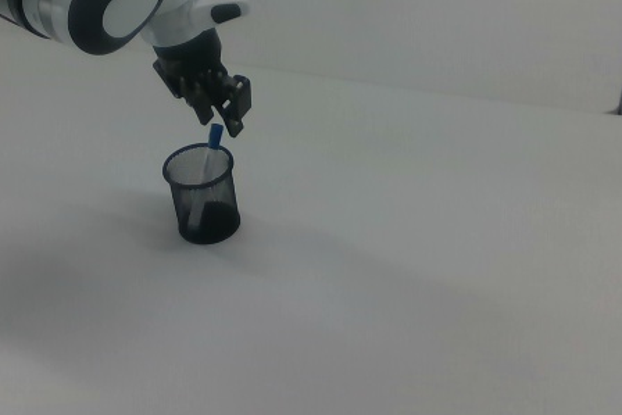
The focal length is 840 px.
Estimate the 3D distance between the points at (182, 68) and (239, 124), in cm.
12.6
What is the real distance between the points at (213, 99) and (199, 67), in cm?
6.0
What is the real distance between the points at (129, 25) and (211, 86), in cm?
18.9
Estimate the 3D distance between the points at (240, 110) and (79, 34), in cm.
26.5
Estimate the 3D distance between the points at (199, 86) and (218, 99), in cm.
3.3
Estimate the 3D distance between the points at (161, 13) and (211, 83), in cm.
13.0
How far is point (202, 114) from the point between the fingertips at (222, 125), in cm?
3.0
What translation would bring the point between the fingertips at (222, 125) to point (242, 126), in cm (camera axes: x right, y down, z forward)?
2.4, 0.1, -2.7
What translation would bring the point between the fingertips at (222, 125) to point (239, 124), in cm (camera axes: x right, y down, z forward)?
2.1, -0.2, -3.5
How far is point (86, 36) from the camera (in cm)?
80.3
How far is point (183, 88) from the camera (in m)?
1.019
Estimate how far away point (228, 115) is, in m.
1.014
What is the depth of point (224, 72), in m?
0.978
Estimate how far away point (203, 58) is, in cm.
94.6
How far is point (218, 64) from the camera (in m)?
0.968
